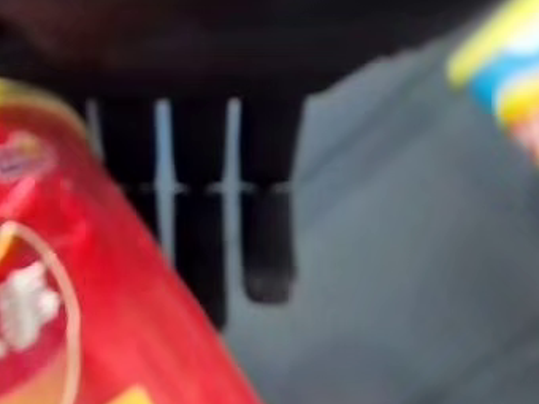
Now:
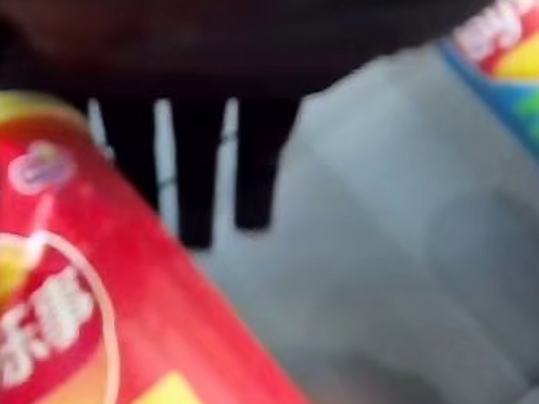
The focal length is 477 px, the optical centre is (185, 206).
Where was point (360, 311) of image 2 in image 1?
[478, 265]
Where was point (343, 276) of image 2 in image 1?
[465, 241]
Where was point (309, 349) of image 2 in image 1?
[439, 291]
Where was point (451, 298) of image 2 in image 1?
out of view
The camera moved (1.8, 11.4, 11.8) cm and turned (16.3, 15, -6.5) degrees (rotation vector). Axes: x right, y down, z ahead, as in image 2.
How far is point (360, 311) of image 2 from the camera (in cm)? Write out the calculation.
In image 1: (478, 265)
Lens distortion: small
With the camera's turn undone = (478, 265) rotated by (-16.3, -15, 6.5) degrees = (328, 422)
Parallax in y = 422 − 311 = 111 px
Pixels from centre = 422 − 206 = 216 px
Depth = (focal length × move down − pixels from centre × move ahead) / parallax = (477 × 11.4 − 216 × 11.8) / 111 = (5437.8 − 2548.8) / 111 = 2889 / 111 = 26.0 cm
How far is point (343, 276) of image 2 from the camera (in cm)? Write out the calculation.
In image 1: (465, 241)
Lens distortion: small
With the camera's turn undone = (465, 241) rotated by (-16.3, -15, 6.5) degrees = (316, 397)
Parallax in y = 397 − 276 = 121 px
Pixels from centre = 397 − 206 = 191 px
Depth = (focal length × move down − pixels from centre × move ahead) / parallax = (477 × 11.4 − 191 × 11.8) / 121 = (5437.8 − 2253.8) / 121 = 3184 / 121 = 26.3 cm
